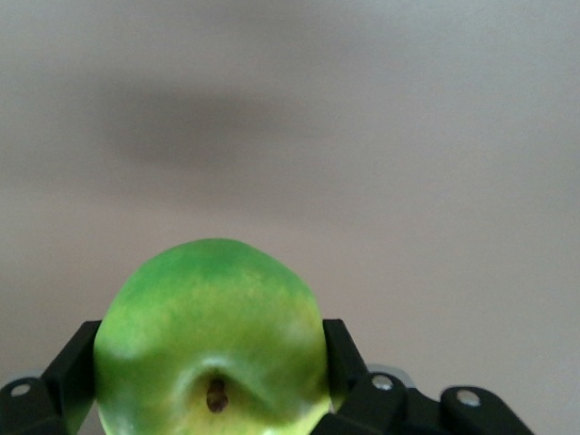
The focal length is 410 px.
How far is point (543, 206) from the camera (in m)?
0.448
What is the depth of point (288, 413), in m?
0.124
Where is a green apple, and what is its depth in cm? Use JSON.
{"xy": [211, 344], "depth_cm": 11.9}
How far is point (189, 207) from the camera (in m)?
0.527
